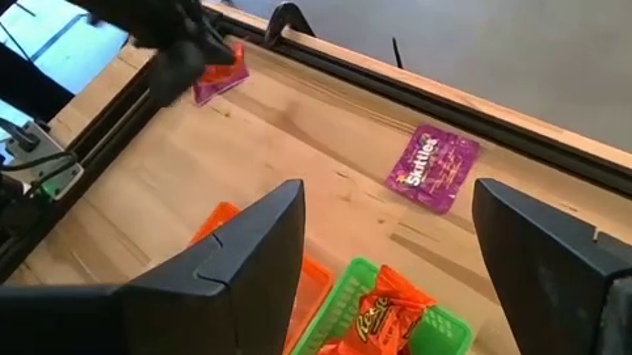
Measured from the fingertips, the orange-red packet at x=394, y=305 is 25.7 centimeters away.
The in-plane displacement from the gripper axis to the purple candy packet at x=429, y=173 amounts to 6.2 centimeters to the right and 14.7 centimeters down.
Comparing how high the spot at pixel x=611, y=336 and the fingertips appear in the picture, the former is lower.
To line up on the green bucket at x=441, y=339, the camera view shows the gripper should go down.
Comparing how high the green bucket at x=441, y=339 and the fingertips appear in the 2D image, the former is lower.
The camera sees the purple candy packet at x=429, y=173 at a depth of 44.3 centimeters.
